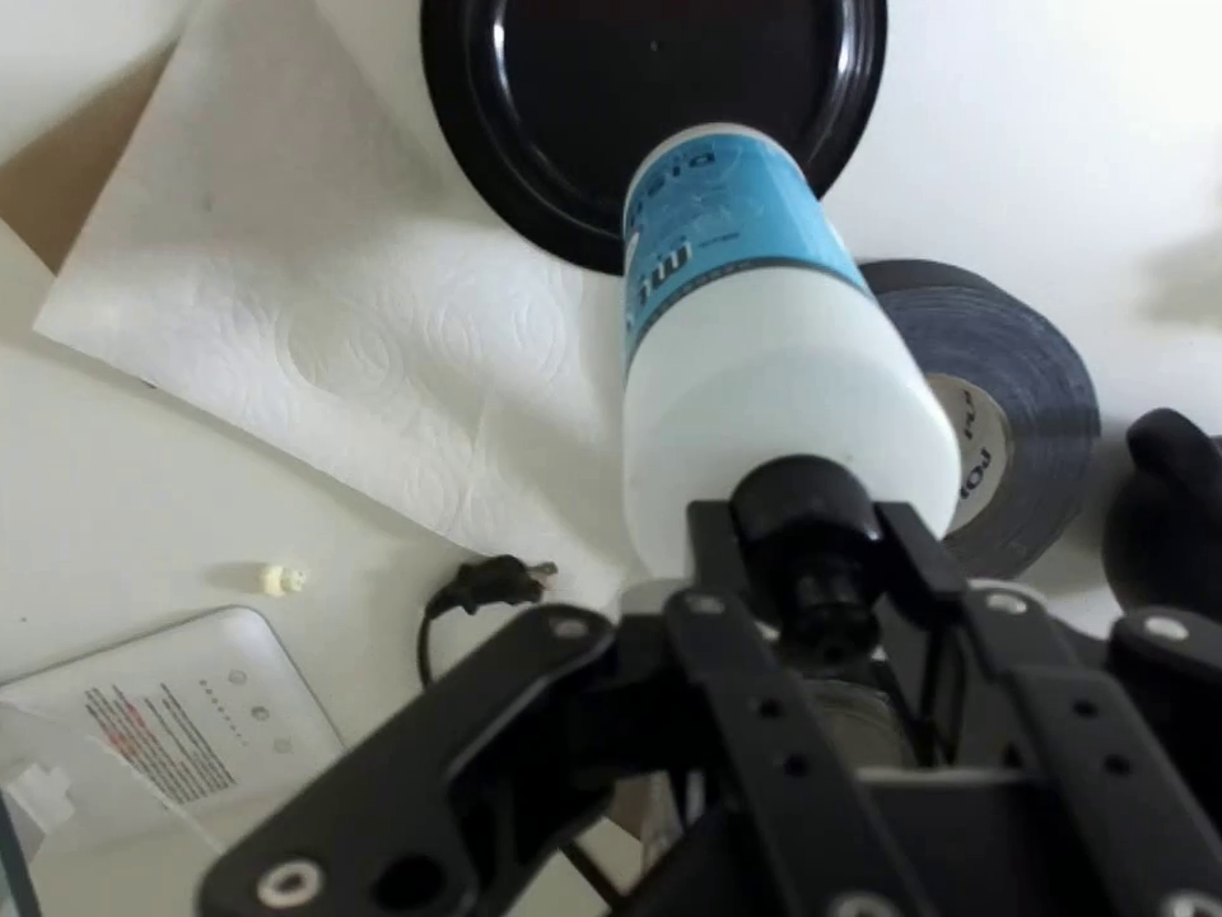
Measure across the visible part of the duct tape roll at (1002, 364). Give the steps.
Real size ≈ 12.9 cm
Opposite edges: (959, 268), (1044, 550)
Size in pixels = √((1044 - 959)² + (550 - 268)²) = 295 px
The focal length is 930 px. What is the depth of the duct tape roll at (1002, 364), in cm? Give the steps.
Distance from the camera = focal length × real size / size in pixels = 930 × 12.9 / 295 = 40.7 cm
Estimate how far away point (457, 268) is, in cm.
39.3
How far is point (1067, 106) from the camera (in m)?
0.379
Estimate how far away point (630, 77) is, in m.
0.332
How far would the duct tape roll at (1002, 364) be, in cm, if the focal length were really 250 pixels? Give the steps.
Distance from the camera = focal length × real size / size in pixels = 250 × 12.9 / 295 = 10.9 cm
